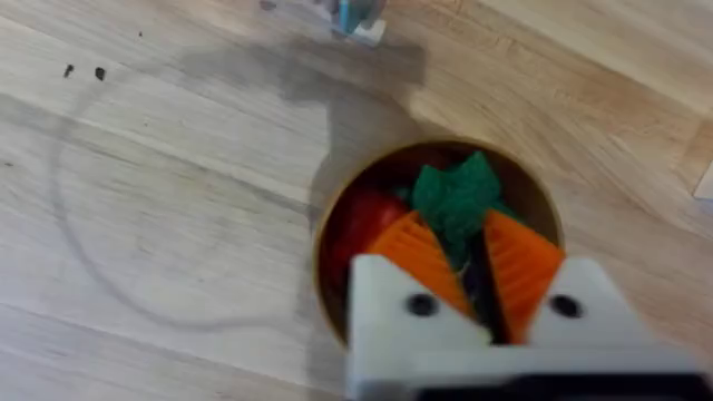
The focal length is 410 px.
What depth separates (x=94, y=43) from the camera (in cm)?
26.4

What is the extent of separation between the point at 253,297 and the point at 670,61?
0.377 meters

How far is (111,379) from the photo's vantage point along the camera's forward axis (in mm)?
297

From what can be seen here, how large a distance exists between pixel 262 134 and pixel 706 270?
398 millimetres

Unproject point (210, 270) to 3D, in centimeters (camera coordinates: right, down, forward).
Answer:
(-10.5, 4.8, 29.6)

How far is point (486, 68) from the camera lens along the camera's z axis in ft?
0.995

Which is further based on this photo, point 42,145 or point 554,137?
point 554,137

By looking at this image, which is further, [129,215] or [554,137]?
[554,137]

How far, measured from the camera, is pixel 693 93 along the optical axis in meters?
0.331

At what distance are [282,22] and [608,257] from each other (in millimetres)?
320

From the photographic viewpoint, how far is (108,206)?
0.917 feet

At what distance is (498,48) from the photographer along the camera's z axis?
0.993 ft

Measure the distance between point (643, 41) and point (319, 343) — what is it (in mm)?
348

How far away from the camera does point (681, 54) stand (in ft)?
1.066

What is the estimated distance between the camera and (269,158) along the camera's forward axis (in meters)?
0.290

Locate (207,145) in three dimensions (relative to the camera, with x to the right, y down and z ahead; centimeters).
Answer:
(-10.2, -4.1, 28.3)

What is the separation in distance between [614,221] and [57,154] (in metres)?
0.423

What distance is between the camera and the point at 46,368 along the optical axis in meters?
0.289

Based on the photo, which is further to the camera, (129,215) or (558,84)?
(558,84)

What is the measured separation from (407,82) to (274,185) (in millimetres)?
122

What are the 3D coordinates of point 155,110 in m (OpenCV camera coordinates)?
(-0.134, -0.063, 0.275)
